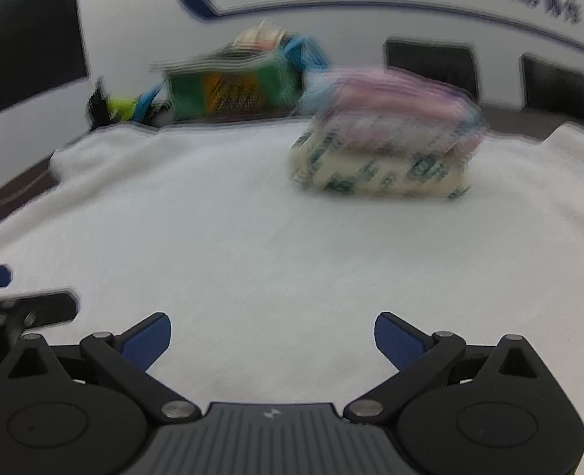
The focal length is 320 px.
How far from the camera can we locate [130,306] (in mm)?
217

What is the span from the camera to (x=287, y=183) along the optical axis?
0.36 m

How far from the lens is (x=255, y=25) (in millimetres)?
2124

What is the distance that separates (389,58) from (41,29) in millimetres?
2312

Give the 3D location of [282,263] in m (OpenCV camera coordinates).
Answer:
(-0.007, 0.020, 0.250)

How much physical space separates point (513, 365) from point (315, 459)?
65 millimetres

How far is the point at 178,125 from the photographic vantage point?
0.66m

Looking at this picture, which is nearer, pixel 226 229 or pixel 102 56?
pixel 226 229

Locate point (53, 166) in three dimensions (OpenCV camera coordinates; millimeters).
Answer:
(-374, -113, 395)

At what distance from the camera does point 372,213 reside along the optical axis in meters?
0.30

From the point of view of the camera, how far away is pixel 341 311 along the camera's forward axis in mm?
205

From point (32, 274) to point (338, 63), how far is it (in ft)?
8.07

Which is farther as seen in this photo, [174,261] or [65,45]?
[65,45]

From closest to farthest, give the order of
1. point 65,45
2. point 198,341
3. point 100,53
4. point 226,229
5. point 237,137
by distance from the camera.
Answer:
point 198,341 → point 226,229 → point 237,137 → point 65,45 → point 100,53

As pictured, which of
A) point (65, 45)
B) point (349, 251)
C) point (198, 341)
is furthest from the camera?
point (65, 45)

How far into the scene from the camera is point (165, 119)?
2.391 feet

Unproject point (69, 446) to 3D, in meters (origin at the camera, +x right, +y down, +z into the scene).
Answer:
(-0.038, 0.037, 0.037)

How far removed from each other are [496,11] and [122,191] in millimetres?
2806

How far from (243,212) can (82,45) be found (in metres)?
2.66

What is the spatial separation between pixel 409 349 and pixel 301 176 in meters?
0.25

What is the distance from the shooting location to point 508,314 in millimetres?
182

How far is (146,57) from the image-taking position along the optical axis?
232.5cm

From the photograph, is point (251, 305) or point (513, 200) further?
point (513, 200)
